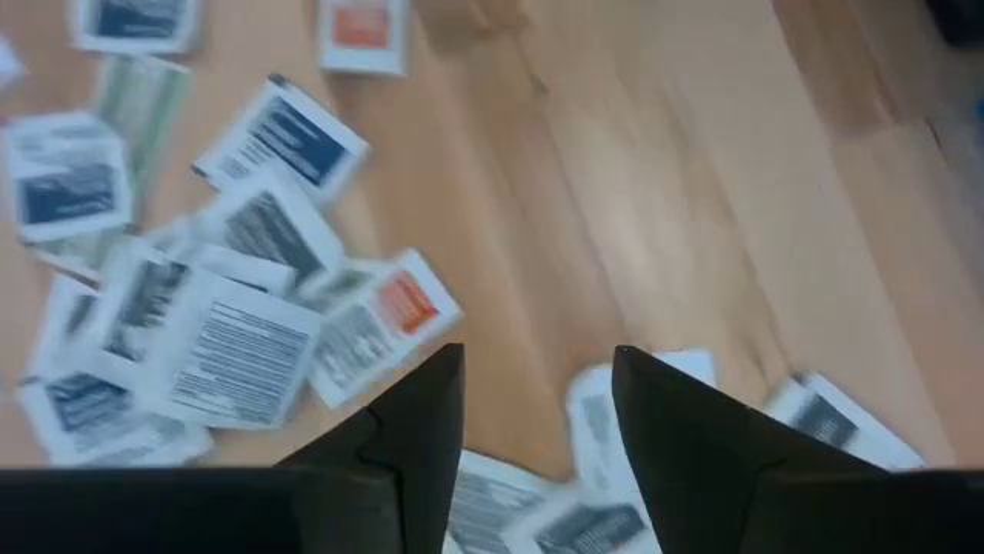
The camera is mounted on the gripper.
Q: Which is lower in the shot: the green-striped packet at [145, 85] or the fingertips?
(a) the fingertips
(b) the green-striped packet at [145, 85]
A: a
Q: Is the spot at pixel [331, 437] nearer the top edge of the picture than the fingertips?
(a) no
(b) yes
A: a
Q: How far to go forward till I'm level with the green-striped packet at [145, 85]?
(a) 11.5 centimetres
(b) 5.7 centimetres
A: a
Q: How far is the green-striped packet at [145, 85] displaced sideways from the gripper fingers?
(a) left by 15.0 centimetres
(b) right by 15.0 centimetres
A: a
